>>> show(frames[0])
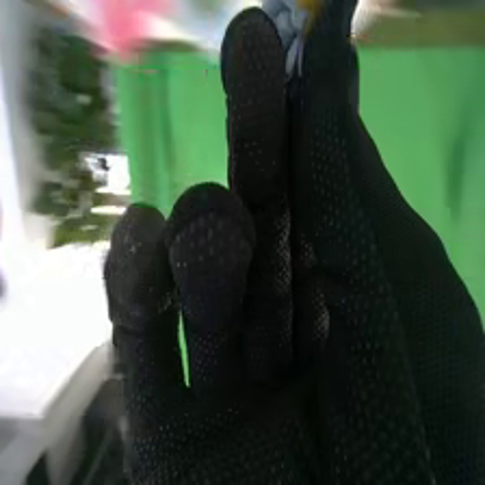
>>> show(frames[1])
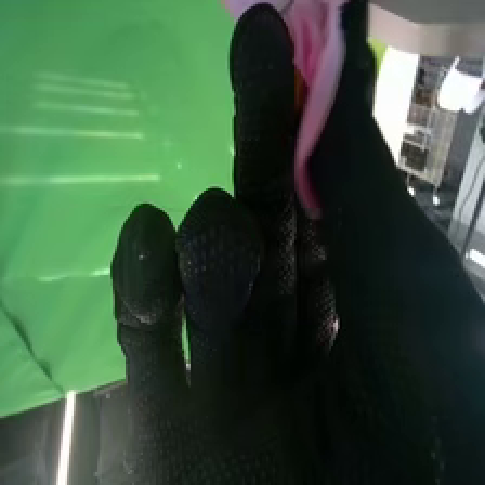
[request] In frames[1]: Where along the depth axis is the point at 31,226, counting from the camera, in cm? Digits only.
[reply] 95
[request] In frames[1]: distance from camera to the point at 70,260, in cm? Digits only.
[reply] 106
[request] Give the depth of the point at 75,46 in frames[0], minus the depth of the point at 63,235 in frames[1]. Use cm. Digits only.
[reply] 132
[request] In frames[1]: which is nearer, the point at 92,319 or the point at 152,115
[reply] point at 152,115
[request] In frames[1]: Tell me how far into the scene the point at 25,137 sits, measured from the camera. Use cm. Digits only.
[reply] 86
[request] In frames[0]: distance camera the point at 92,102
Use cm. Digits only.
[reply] 241
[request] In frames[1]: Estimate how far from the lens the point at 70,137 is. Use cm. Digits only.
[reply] 91
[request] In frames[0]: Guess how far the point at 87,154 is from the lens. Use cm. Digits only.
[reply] 248
